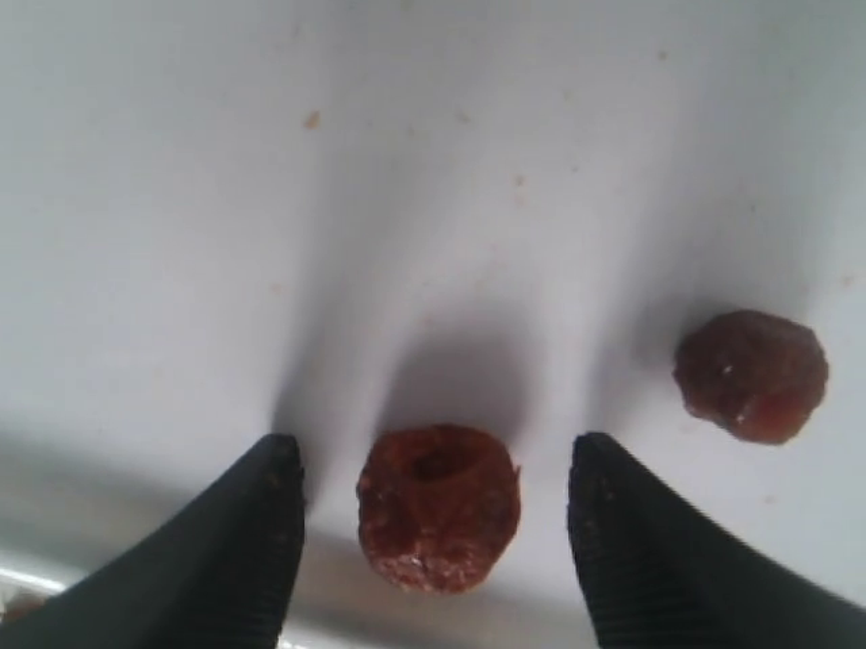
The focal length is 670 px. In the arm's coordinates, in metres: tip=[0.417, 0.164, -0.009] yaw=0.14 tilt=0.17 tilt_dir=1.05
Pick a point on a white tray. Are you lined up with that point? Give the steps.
White tray: at (531, 188)
Where the gripper would land: (439, 484)
Error right in the picture ≈ 0.017 m
Error up in the picture ≈ 0.053 m
Picture right, in the arm's axes = (cos(yaw), sin(yaw)) = (cos(0.14), sin(0.14)) = (0.990, 0.140)
Picture up, in the arm's axes = (-sin(yaw), cos(yaw)) = (-0.140, 0.990)
Move = error right × picture right + error up × picture up = 0.017 × (0.990, 0.140) + 0.053 × (-0.140, 0.990) = (0.009, 0.055) m
Goal = tip + move = (0.417, 0.164) + (0.009, 0.055) = (0.426, 0.219) m
Length of the move = √(0.009² + 0.055²) = 0.056 m
Lined up (within 0.02 m)? 0.056 ≥ 0.02, so no
